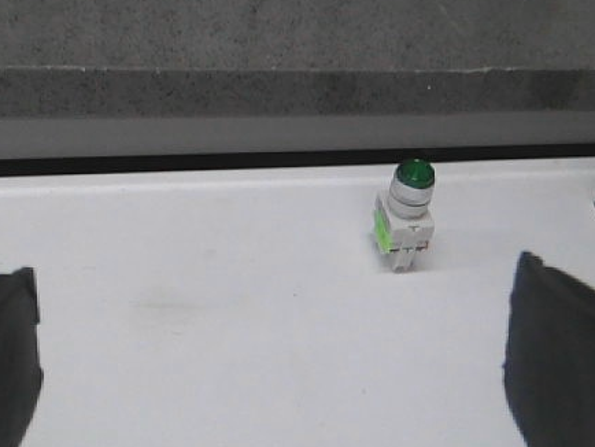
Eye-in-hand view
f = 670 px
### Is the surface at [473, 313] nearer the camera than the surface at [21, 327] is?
no

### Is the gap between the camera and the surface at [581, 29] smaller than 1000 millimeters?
yes

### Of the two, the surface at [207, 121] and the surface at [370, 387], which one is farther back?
the surface at [207, 121]

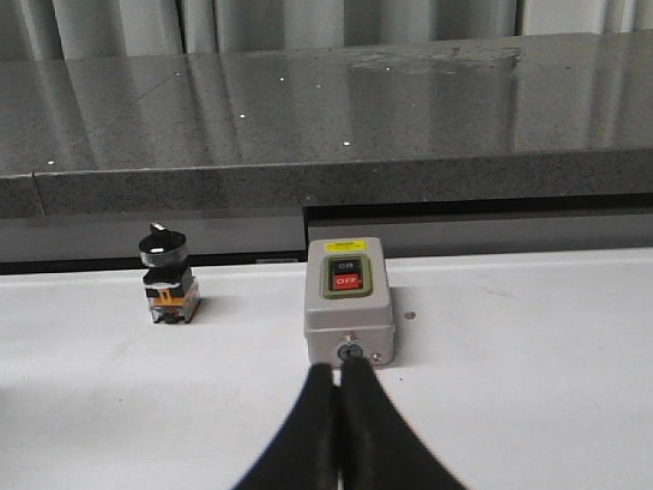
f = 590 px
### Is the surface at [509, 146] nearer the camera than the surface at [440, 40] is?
yes

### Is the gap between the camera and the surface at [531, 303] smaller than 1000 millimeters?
yes

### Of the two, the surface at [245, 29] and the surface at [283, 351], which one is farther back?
the surface at [245, 29]

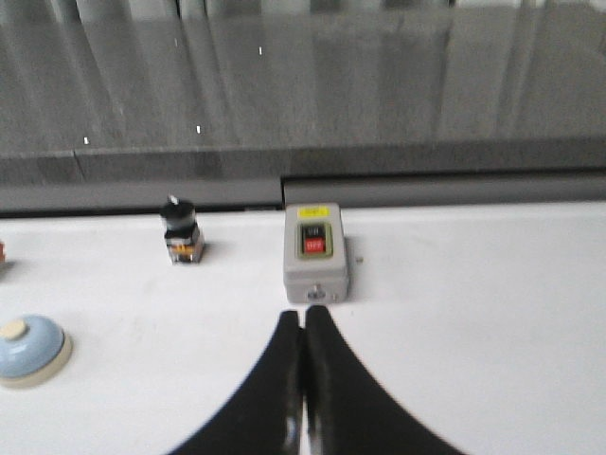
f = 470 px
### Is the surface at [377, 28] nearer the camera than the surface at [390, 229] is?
no

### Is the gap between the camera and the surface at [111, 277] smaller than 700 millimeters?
yes

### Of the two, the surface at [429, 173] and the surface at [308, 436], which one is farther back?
the surface at [429, 173]

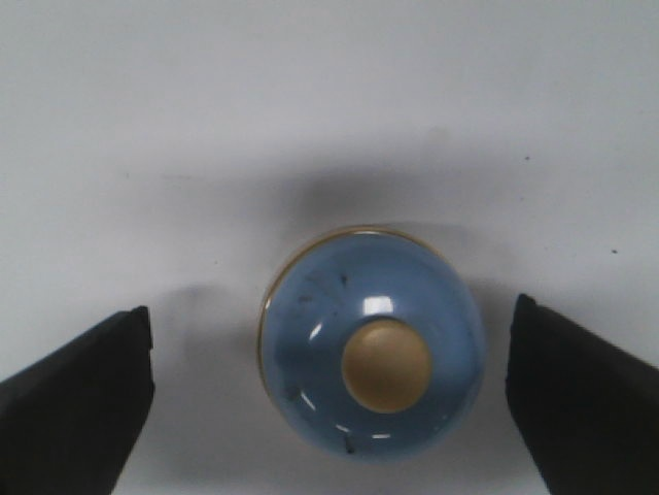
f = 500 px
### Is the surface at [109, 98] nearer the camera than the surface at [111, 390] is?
no

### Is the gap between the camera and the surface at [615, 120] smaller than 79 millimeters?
no

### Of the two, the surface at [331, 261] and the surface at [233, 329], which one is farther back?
the surface at [233, 329]

